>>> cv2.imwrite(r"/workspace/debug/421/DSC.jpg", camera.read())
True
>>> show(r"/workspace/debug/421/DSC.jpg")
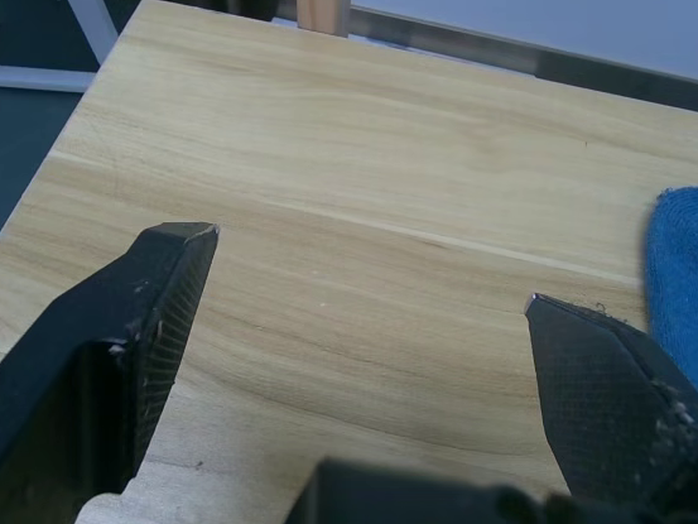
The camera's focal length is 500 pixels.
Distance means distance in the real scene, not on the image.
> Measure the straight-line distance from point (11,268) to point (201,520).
11.7 cm.
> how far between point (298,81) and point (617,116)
15.4 cm.
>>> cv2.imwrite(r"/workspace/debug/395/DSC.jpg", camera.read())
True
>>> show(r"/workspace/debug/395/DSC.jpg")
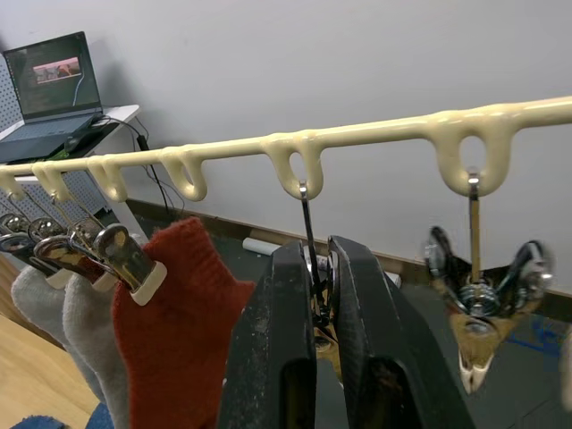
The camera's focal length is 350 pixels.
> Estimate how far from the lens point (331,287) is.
9.7 cm.
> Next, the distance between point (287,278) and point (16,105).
162.7 cm.
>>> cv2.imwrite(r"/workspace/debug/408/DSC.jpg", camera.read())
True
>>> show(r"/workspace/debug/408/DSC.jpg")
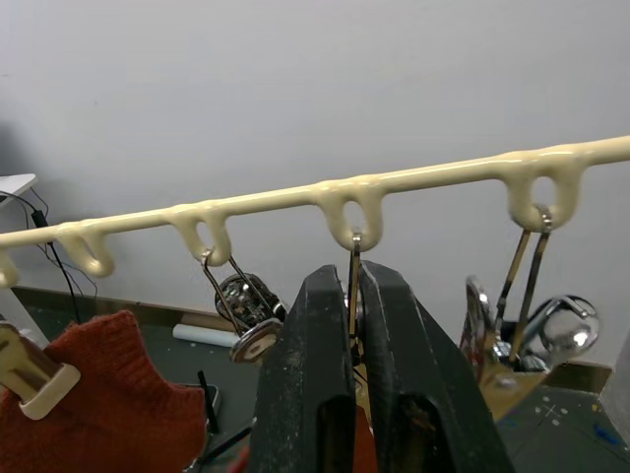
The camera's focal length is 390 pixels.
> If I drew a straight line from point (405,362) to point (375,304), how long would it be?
1.8 cm.
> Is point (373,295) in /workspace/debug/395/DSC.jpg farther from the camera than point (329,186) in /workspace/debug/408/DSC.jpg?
No.
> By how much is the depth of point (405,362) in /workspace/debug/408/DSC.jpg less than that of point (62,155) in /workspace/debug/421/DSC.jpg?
15.0 cm.
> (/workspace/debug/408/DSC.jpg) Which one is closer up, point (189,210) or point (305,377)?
Point (305,377).
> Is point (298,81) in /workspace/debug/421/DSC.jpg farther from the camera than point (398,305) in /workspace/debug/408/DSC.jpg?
Yes.
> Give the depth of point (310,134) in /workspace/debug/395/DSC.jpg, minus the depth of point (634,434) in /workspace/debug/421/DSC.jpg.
3.4 cm.
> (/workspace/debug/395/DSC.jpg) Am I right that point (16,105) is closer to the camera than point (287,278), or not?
No.
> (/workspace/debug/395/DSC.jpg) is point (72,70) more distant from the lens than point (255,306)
Yes.
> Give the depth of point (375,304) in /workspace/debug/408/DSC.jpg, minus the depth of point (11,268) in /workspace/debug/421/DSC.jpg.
-10.5 cm.
